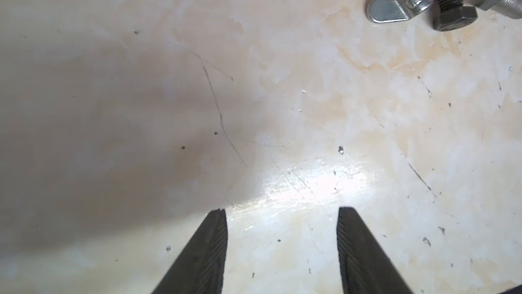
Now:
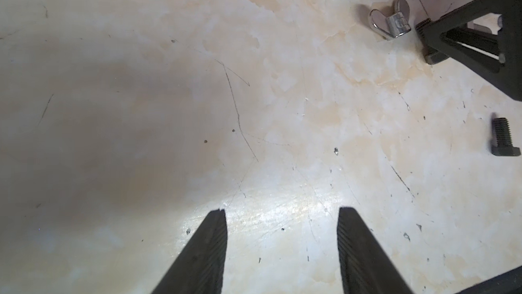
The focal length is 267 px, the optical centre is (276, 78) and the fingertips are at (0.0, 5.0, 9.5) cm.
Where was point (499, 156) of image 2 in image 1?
out of view
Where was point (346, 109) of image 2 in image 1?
[353, 100]
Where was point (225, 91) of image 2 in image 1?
[204, 88]
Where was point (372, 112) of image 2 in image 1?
[385, 102]
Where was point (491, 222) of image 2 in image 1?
out of view
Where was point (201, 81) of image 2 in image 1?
[174, 78]
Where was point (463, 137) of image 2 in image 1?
[498, 124]
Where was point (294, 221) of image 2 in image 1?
[292, 231]
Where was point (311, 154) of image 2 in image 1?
[310, 155]
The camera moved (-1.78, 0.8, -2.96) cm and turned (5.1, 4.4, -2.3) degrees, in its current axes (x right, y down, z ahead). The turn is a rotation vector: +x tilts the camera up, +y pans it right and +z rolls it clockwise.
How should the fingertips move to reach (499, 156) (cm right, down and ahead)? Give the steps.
Match in image 1: out of view, so can't triangulate
Depth by eye ≈ 25.5 cm
Right of the camera ≈ 21.4 cm
Down from the camera ≈ 7.1 cm
From the fingertips = (right, down, depth) - fingertips = (21.4, 7.1, 25.5) - (0.0, 5.0, 9.5) = (21.4, 2.1, 16.0) cm
Between the fingers? no
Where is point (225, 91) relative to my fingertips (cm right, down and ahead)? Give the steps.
Match in image 1: (204, 88)
Lens distortion: small
With the camera's turn undone = (204, 88) rotated by (-5.1, -4.4, 2.3) degrees = (180, 109)
Parallax in x = 180 - 225 = -45 px
Pixels from centre = 180 - 276 = -96 px
Depth = (focal length * move right - pixels from centre * move ahead) / parallax = (267 * (-1.78) - (-96) * (-2.96)) / (-45) = (-475.26 - 284.16) / (-45) = -759.42 / (-45) = 16.9 cm
Right of the camera = (x - centre x) * depth / focal length = (225 - 276) * 16.9 / 267 = -3.2 cm
Down from the camera = (y - centre y) * depth / focal length = (91 - 78) * 16.9 / 267 = 0.8 cm
From the fingertips = (right, down, depth) - fingertips = (-3.2, 0.8, 16.9) - (0.0, 5.0, 9.5) = (-3.2, -4.2, 7.4) cm
Between the fingers? no
